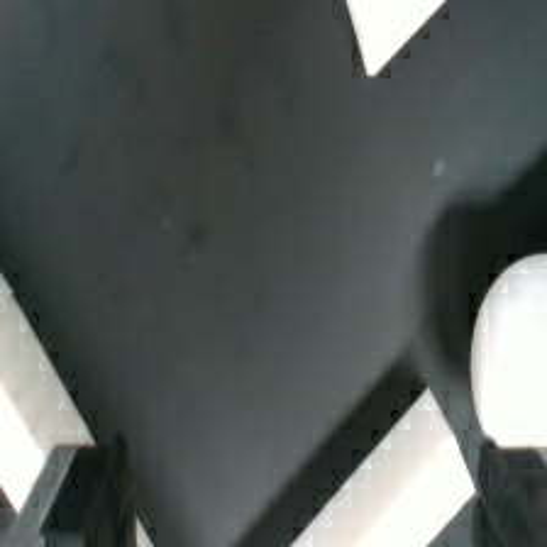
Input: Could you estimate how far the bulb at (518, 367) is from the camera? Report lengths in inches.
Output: 6.6
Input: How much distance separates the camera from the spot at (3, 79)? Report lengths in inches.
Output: 6.8
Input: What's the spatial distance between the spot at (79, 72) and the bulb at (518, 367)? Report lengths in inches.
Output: 8.2
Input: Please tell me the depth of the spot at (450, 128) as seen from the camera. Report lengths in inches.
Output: 7.4
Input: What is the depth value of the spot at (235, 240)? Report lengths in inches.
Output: 7.5
